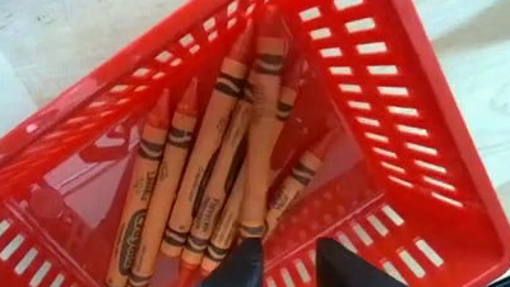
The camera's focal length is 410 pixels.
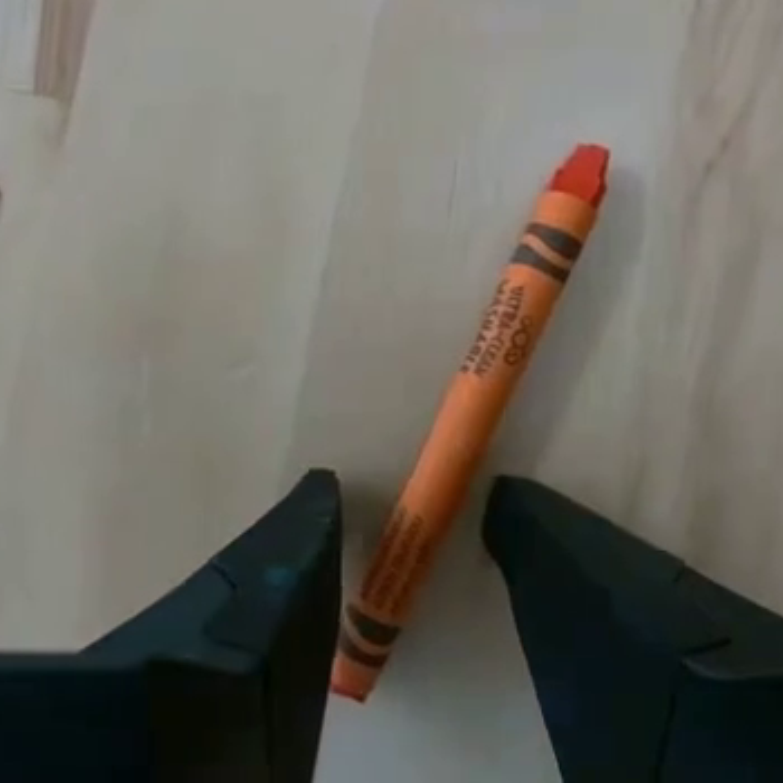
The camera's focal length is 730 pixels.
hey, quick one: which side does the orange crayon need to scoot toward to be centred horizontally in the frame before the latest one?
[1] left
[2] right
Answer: 2
